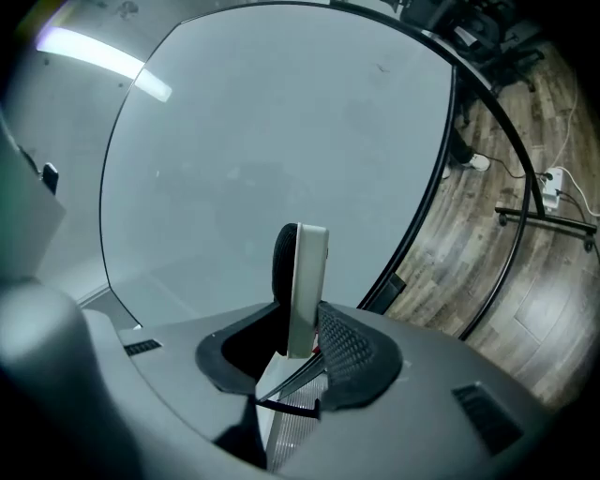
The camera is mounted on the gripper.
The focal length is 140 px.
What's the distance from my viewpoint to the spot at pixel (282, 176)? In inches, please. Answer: It's 6.1 in away.
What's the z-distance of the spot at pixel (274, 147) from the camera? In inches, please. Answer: Looks like 5.9 in.
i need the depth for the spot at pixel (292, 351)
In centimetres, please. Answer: Close to 10.3 cm.
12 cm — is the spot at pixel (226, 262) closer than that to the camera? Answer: no
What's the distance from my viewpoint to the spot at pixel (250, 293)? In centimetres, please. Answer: That's 19.1 cm.
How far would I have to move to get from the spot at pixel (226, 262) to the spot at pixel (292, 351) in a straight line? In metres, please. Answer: Estimated: 0.141 m.
